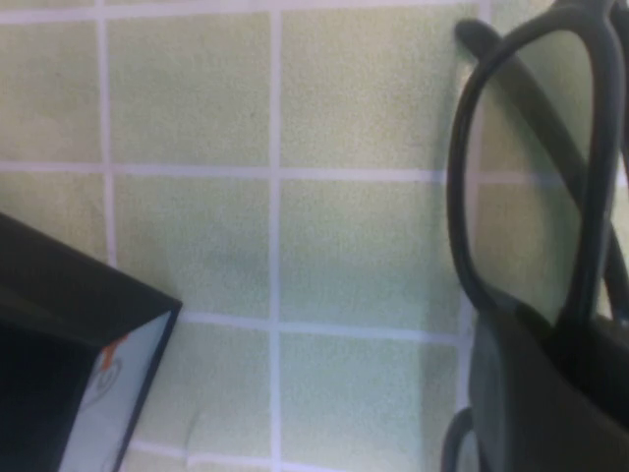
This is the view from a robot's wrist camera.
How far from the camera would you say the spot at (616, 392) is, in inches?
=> About 3.9 inches from the camera.
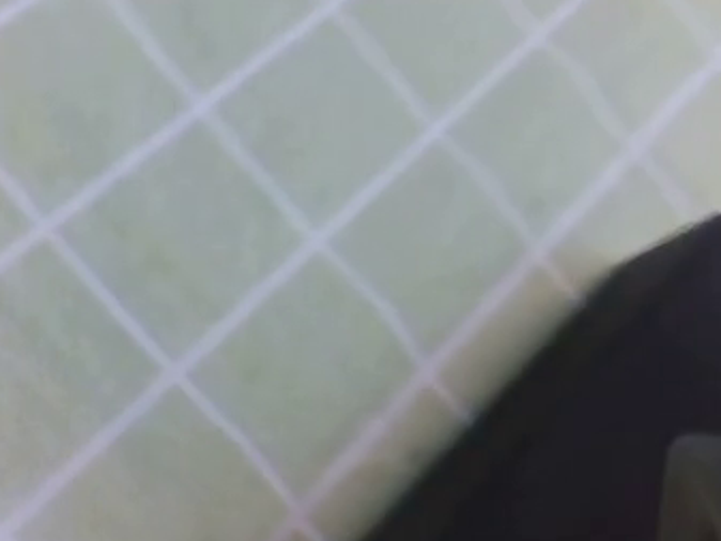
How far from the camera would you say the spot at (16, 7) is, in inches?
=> About 10.1 inches from the camera.
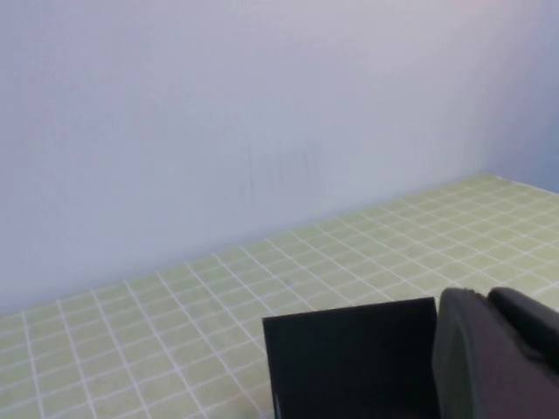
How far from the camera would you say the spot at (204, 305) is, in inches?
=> About 28.1 inches from the camera.
